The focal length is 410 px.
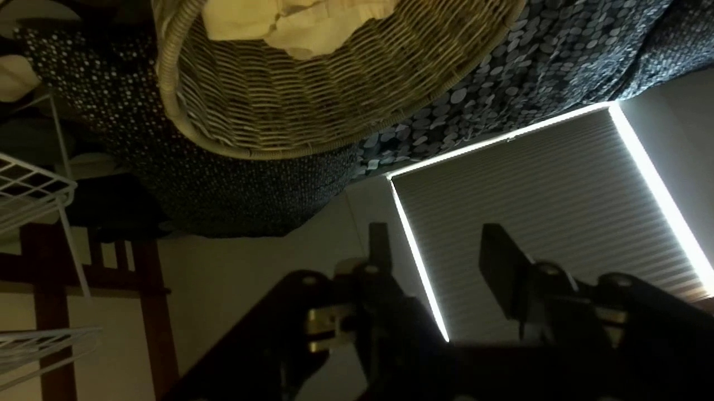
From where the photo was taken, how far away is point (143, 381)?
1202 millimetres

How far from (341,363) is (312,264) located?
0.334m

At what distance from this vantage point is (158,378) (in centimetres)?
125.7

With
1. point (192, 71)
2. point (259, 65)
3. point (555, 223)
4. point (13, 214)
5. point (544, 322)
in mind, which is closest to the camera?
point (544, 322)

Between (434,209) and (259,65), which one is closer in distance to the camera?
(259,65)

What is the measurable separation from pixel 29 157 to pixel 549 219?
1.378 m

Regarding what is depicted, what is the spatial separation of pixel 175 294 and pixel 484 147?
46.70 inches

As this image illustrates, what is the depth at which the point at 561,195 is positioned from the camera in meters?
1.369

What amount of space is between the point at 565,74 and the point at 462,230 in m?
0.570

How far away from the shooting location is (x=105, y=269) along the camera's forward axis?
117.6 centimetres

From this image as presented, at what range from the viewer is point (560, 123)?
1417mm

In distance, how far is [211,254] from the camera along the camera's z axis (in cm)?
142.5

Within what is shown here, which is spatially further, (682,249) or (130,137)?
(682,249)

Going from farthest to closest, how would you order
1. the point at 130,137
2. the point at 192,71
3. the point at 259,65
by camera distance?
the point at 130,137 → the point at 259,65 → the point at 192,71

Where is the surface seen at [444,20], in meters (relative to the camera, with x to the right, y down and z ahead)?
(0.084, -0.178, 0.401)

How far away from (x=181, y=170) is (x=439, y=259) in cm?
91.9

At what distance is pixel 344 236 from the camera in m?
1.410

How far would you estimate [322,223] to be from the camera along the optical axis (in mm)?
1420

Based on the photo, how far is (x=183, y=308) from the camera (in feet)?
4.578

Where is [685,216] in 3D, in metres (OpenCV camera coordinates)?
(1.019, 0.047, 1.277)

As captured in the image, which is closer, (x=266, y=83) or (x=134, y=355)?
(x=266, y=83)

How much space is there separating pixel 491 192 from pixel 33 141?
1.235 metres

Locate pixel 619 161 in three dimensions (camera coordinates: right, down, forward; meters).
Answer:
(0.862, -0.133, 1.356)
